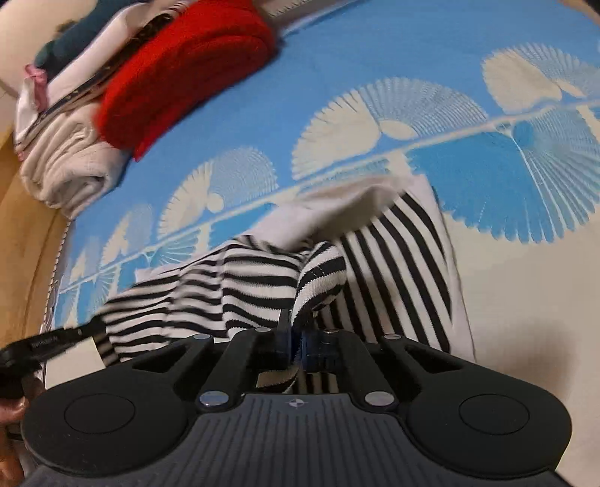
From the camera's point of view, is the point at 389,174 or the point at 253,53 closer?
the point at 389,174

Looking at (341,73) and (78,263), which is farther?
(78,263)

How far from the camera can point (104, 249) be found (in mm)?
646

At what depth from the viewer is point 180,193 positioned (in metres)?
0.523

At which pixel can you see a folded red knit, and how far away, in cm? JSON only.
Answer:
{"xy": [180, 71], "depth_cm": 55.2}

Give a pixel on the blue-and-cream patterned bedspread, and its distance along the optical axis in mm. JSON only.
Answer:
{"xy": [375, 56], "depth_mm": 403}

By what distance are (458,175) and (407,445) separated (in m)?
0.283

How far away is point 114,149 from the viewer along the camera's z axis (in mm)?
744

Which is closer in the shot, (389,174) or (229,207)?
(389,174)

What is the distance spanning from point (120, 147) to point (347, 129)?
75.2 cm

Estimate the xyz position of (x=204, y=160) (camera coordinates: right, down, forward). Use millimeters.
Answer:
(-184, -185, 527)

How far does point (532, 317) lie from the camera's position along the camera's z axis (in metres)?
0.166

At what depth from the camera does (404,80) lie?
1.127 ft

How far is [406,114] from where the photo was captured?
318mm

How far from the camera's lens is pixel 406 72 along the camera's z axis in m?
0.349

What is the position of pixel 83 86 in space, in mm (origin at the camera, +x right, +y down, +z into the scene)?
(-682, -532, 590)

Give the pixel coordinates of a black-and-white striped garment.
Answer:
(262, 277)

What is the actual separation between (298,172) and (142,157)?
64.6 centimetres

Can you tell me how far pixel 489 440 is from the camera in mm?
36

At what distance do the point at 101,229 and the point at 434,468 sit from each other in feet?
3.070
